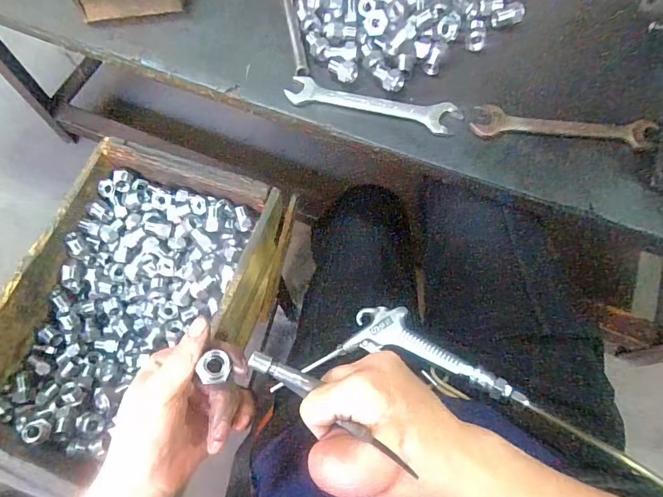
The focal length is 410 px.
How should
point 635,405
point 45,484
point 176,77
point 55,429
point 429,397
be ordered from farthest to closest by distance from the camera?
1. point 635,405
2. point 176,77
3. point 55,429
4. point 45,484
5. point 429,397

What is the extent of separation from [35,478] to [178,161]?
342mm

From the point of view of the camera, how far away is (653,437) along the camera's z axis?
34.79 inches

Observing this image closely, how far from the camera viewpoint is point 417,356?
1.422 feet

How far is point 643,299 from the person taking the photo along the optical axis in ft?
2.893

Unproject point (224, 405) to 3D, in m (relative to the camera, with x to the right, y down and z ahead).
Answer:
(-0.073, 0.106, 0.275)

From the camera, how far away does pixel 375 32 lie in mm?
440

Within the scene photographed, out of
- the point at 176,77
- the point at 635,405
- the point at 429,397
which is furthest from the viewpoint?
the point at 635,405

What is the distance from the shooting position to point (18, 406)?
43.4 centimetres

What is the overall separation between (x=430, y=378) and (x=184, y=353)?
26.2cm

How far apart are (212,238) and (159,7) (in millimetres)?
279

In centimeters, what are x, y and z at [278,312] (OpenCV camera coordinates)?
(-11.0, 13.0, 83.4)

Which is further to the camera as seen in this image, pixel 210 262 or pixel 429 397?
pixel 210 262

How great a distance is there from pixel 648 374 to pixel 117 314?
3.273 feet

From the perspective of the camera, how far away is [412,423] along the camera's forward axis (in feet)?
0.757

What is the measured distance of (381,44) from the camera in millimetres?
444

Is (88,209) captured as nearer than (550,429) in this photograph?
No

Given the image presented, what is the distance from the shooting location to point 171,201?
486mm

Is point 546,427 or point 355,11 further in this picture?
point 355,11

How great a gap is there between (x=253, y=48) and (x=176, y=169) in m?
0.163

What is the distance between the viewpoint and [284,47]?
0.453 meters

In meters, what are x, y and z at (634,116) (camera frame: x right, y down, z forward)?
(0.295, -0.130, 0.424)

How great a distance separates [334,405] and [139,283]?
0.340m
